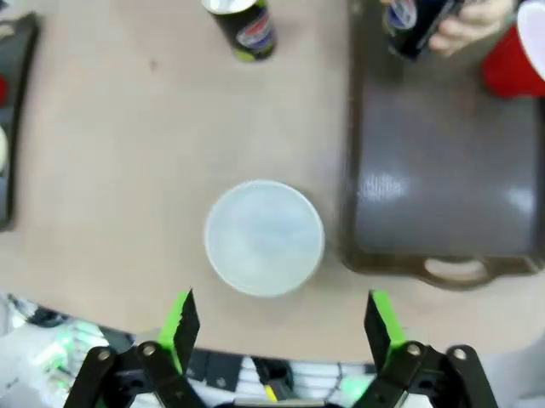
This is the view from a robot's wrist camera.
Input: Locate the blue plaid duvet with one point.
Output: No blue plaid duvet visible.
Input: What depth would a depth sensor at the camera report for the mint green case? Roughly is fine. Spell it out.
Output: Not in this picture.
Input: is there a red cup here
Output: Yes.
